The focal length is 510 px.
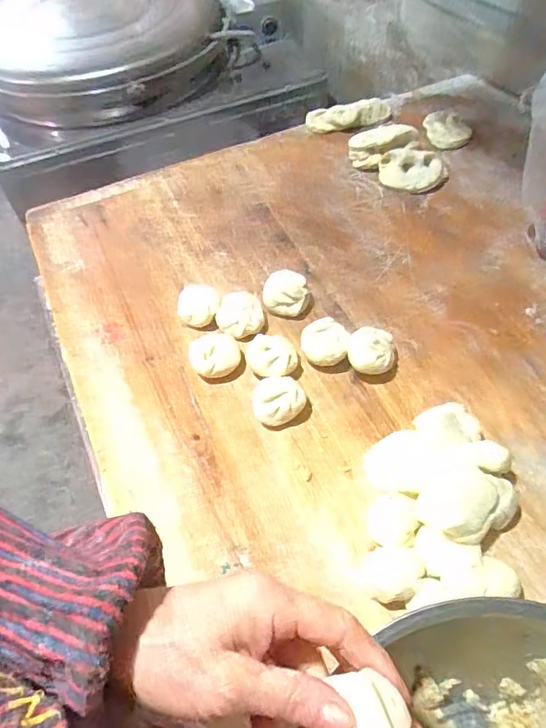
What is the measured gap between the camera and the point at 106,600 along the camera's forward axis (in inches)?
8.16

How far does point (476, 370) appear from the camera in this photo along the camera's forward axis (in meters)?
0.54

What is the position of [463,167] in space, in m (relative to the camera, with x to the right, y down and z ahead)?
(0.281, -0.290, 0.751)

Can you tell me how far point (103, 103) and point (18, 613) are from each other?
1.14 metres

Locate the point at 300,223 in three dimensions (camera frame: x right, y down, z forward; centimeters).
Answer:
(3.7, -19.0, 68.7)

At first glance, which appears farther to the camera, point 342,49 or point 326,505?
point 342,49

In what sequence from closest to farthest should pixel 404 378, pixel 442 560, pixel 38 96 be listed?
pixel 442 560 < pixel 404 378 < pixel 38 96

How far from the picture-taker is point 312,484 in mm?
471

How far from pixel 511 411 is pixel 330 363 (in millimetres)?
183

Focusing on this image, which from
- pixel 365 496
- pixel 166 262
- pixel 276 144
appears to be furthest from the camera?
pixel 276 144

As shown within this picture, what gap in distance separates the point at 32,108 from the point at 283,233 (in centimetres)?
82.4

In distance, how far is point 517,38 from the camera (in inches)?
33.70

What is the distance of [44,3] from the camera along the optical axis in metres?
1.24

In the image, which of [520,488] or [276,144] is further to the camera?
[276,144]

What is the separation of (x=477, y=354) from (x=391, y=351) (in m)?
0.10

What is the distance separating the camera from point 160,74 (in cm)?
108.2

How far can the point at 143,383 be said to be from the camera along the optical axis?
54.8 centimetres

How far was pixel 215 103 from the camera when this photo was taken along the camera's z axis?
1177mm

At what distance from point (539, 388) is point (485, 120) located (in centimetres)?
50.9

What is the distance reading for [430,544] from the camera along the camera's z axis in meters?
0.41

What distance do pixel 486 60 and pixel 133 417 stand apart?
874mm

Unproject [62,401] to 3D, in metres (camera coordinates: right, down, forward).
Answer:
(-0.648, 0.115, 1.569)

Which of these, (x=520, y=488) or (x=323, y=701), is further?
(x=520, y=488)
